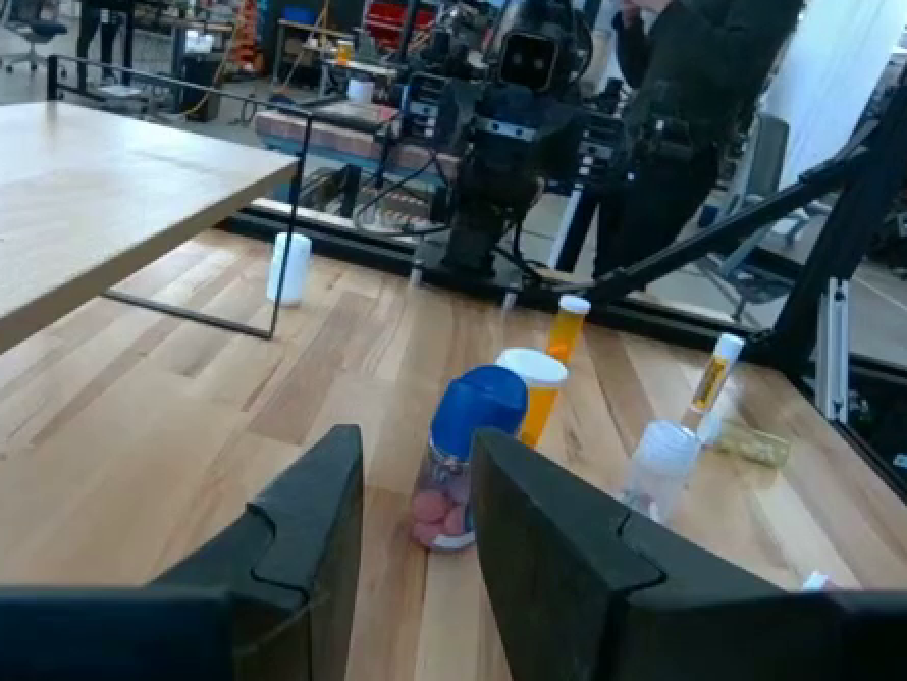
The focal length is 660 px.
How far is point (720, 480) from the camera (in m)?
0.48
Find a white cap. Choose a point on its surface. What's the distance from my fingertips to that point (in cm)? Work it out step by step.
Where the fingertips would meet: at (428, 460), depth ≈ 11.0 cm
White cap: at (547, 376), depth ≈ 42.4 cm
Ahead = object depth - fingertip depth = 42.4 - 11.0 = 31.4 cm
Right of the fingertips ≈ 10.5 cm
Down from the fingertips ≈ 0.1 cm
Total distance = sqrt(ahead^2 + right^2 + down^2) = sqrt(31.4^2 + 10.5^2 + 0.1^2) = 33.1 cm
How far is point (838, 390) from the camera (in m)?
0.65
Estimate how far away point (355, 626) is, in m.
0.29
